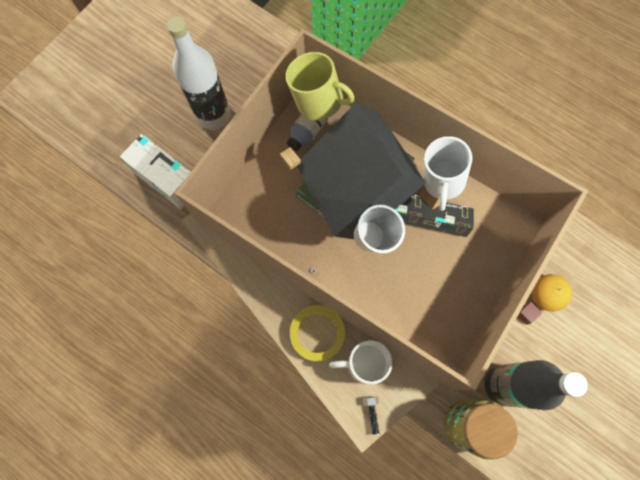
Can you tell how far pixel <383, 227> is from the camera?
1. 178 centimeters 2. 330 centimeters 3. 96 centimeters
3
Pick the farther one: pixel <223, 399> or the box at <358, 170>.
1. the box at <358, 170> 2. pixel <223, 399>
2
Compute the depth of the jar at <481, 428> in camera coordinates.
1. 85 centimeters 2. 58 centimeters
1
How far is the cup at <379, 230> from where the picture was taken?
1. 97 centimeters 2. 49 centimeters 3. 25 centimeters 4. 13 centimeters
1
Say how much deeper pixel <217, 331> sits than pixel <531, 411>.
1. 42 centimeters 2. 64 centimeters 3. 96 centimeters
3
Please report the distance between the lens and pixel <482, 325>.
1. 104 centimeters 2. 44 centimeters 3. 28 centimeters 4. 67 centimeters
1
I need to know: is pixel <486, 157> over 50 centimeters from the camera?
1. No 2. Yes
2
